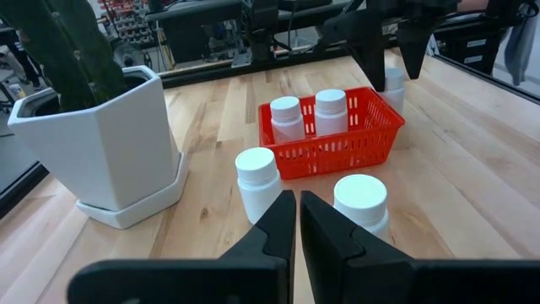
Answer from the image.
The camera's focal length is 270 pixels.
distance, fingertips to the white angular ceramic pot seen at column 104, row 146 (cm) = 22.9
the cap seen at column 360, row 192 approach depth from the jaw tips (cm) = 8.1
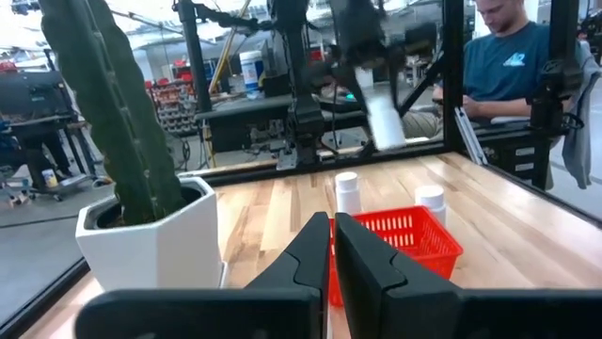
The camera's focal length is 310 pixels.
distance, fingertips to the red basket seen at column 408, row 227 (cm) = 33.7
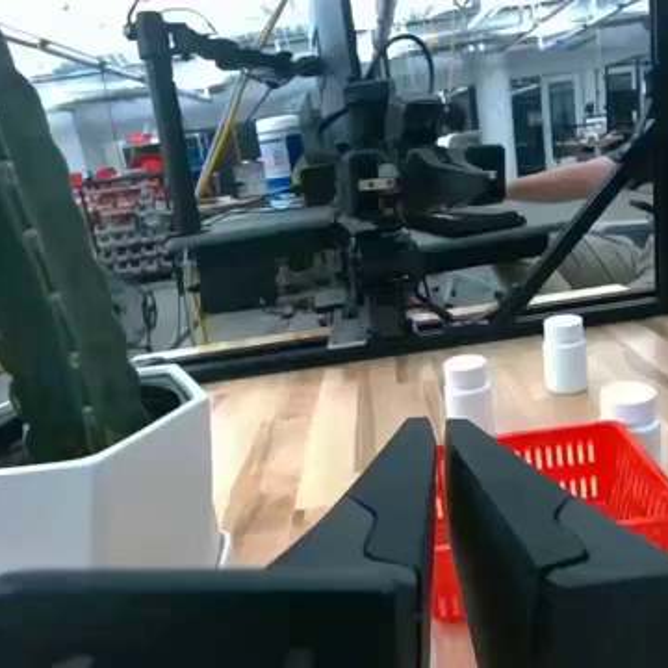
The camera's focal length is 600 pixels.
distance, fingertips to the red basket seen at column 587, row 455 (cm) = 34.0
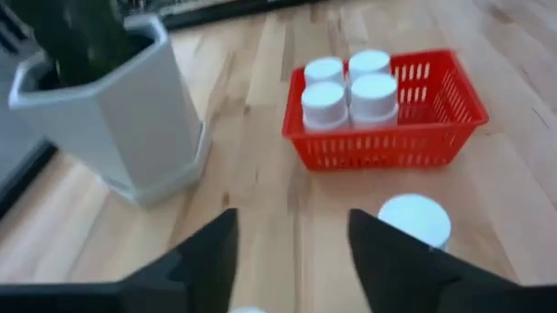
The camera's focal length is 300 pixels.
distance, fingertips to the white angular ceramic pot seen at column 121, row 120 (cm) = 20.2
